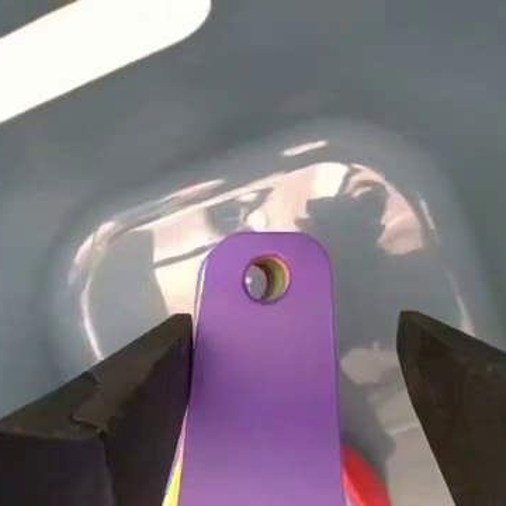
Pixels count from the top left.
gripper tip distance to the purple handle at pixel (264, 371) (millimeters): 13
